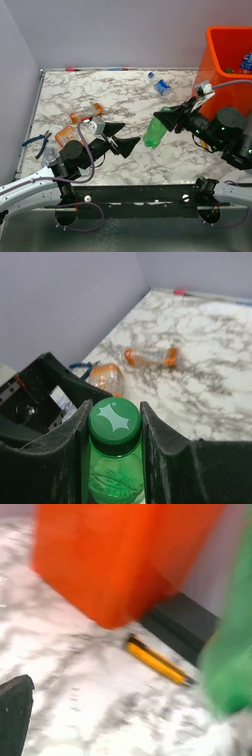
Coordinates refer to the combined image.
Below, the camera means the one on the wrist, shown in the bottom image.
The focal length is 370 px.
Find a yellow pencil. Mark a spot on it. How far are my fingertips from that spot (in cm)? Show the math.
Where the fingertips would meet: at (142, 686), depth ≈ 14.9 cm
Yellow pencil: at (156, 662), depth ≈ 62.2 cm
Forward = object depth - fingertip depth = 62.2 - 14.9 = 47.3 cm
Right of the fingertips ≈ 0.2 cm
Down from the fingertips ≈ 2.0 cm
Straight-line distance = √(forward² + right² + down²) = √(47.3² + 0.2² + 2.0²) = 47.3 cm
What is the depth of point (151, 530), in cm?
54.4
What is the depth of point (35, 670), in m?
0.53
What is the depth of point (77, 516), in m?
0.59
